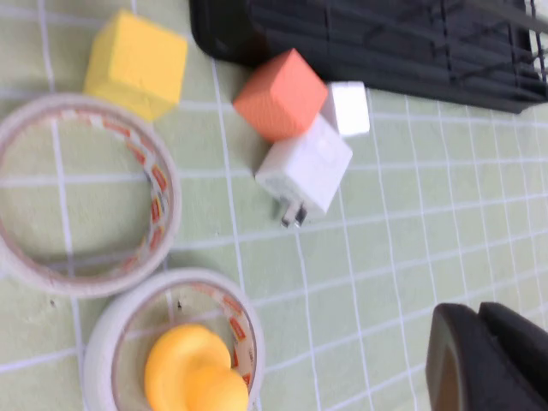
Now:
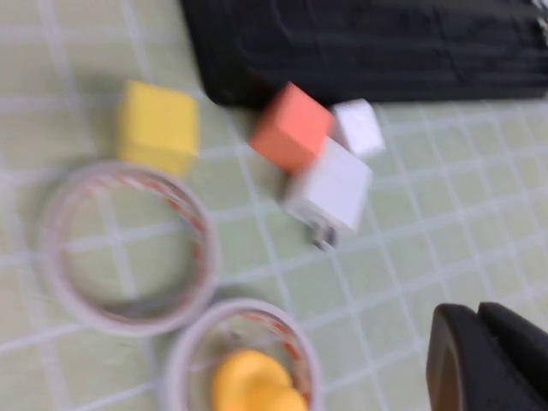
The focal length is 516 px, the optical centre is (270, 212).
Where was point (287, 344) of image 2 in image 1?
[233, 320]
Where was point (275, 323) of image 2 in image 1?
[225, 297]
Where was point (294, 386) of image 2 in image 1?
[234, 367]
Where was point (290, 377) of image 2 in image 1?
[232, 357]
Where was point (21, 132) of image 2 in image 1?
out of view
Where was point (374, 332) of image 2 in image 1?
[323, 316]
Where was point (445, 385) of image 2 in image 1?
on the gripper
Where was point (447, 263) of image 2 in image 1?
[402, 254]
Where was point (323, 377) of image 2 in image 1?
[266, 357]
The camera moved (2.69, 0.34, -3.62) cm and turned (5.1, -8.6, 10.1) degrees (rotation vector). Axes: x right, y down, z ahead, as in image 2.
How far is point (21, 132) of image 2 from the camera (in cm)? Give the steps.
Same point in image 1: out of view, so can't triangulate
Estimated depth ≈ 28.6 cm
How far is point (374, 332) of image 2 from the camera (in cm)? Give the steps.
Same point in image 1: (323, 316)
Lens distortion: small
Without the rotation = (323, 316) rotated by (-5.1, 8.6, -10.1) degrees = (428, 350)
Parallax in x = 428 − 374 = 54 px
Pixels from centre = 428 − 270 = 158 px
Depth = (focal length × move right − pixels from centre × move ahead) ÷ parallax = (516 × 2.69 − 158 × (-3.62)) ÷ 54 = (1388.04 − (-571.96)) ÷ 54 = 1960 ÷ 54 = 36.3 cm
